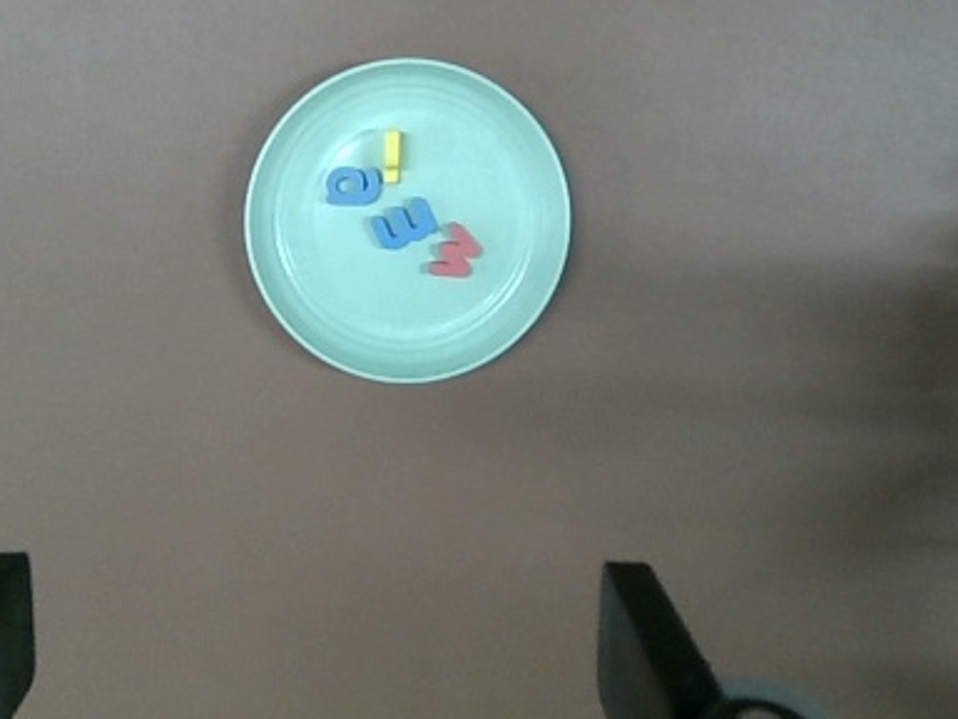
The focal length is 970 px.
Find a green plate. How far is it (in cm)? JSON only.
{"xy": [349, 284], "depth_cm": 61.5}
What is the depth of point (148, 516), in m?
0.638
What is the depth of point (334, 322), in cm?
61.5
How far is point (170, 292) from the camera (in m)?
0.619
